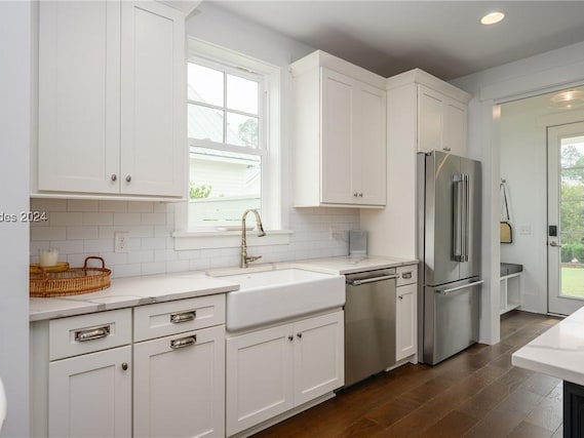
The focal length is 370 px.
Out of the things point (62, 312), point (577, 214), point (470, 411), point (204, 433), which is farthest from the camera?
point (577, 214)

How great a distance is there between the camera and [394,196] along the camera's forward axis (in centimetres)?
340

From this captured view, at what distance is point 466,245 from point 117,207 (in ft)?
9.65

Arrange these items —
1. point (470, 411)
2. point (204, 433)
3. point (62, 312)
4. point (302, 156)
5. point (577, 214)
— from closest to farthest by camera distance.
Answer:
point (62, 312)
point (204, 433)
point (470, 411)
point (302, 156)
point (577, 214)

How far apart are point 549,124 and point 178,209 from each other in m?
4.73

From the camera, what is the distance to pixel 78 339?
153 cm

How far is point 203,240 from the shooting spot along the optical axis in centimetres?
259

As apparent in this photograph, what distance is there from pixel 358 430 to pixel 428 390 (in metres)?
0.80

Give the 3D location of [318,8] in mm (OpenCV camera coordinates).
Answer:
(194, -1520, 2677)

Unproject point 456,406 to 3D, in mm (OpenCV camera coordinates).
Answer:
(1098, 1254, 2468)

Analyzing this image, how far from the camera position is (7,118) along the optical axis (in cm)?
134

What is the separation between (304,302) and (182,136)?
1.22 m

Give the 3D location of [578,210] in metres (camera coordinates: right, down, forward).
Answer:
(3.47, -0.10, 4.46)

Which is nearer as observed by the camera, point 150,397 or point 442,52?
point 150,397

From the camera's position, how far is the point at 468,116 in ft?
12.8

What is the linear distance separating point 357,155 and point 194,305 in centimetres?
195

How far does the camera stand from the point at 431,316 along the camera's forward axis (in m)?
3.18

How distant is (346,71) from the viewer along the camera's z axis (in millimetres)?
3050

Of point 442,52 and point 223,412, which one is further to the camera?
point 442,52

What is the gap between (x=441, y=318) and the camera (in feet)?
10.6

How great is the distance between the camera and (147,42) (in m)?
2.01

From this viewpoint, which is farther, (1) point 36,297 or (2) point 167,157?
(2) point 167,157

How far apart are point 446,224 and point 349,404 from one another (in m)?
1.75
